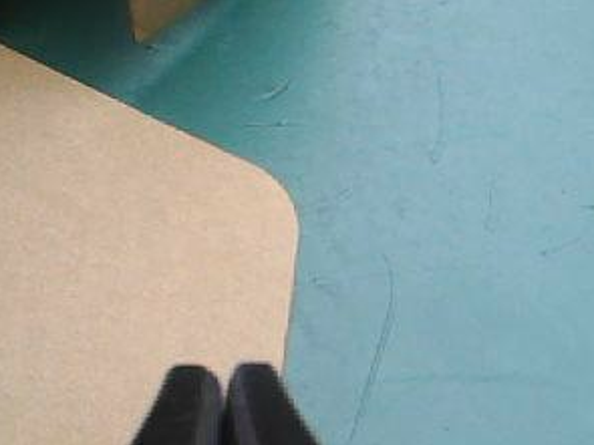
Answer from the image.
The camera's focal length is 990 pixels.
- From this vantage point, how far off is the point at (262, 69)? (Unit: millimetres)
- Approximately 278mm.
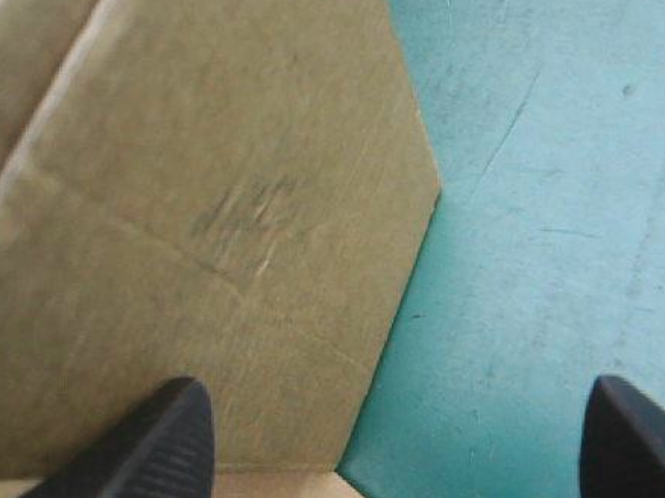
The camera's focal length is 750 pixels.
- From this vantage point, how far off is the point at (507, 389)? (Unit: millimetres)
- Approximately 241mm.
